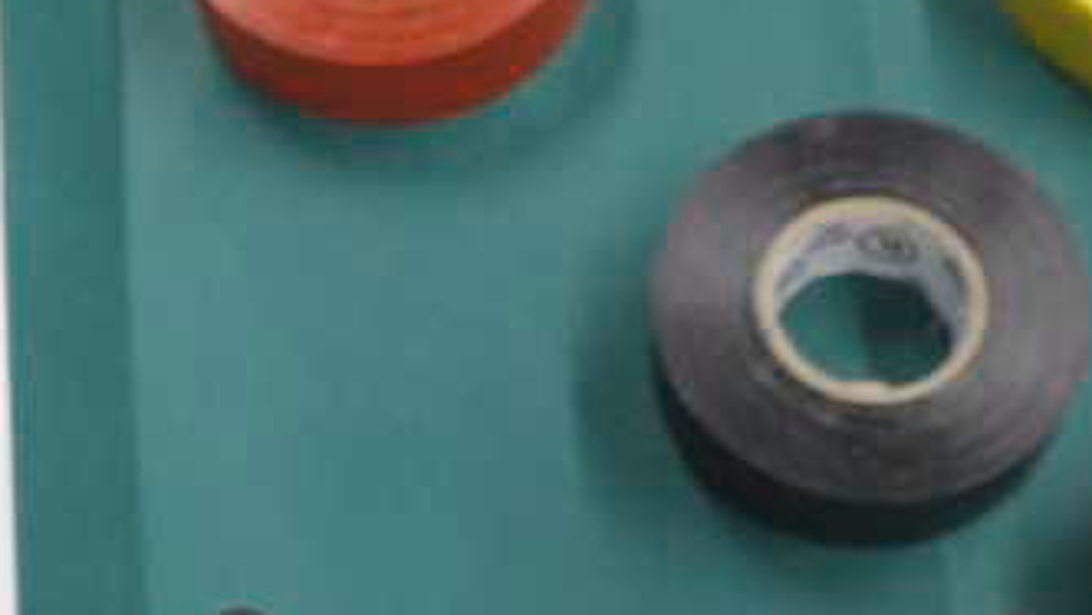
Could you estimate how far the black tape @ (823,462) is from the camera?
0.322m from the camera.
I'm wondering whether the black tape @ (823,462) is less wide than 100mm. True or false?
True
